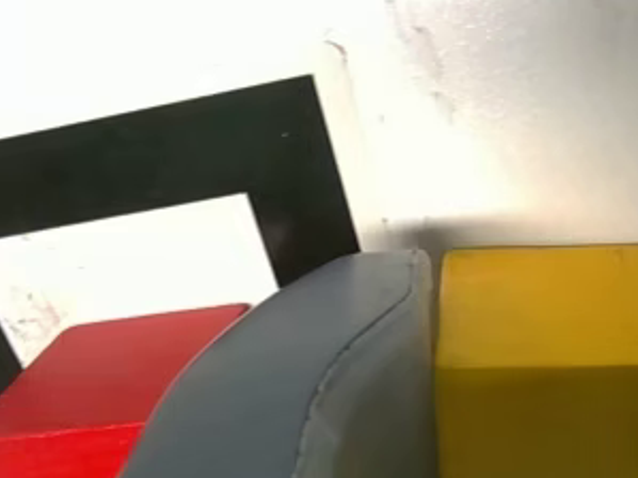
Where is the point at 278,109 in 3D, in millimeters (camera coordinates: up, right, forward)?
(22, -7, 152)

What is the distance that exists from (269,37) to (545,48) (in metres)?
0.046

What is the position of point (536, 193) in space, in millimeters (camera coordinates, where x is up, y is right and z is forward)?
(8, 39, 148)

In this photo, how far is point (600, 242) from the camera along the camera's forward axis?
0.149 meters

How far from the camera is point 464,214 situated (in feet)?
0.500

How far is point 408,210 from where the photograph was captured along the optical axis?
154 mm

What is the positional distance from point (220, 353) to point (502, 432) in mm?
44

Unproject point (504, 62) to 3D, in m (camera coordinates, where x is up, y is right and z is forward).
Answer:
(0.029, 0.031, 0.140)

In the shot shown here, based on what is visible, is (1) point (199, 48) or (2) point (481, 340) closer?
(2) point (481, 340)

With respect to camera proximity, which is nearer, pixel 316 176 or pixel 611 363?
pixel 611 363

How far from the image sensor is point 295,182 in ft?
0.514

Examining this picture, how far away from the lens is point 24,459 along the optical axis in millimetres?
144

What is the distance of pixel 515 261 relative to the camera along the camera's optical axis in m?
0.146

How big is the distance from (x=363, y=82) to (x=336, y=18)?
0.011 meters

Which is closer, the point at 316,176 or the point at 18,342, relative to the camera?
the point at 316,176

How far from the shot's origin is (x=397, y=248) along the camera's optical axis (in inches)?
6.22

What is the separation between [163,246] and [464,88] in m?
0.066

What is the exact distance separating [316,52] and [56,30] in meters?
0.045

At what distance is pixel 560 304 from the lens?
128mm

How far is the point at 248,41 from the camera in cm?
14.8

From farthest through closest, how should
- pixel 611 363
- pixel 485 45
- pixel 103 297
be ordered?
pixel 103 297
pixel 485 45
pixel 611 363

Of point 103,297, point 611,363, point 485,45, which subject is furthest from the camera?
point 103,297

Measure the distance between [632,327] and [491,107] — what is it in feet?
0.152
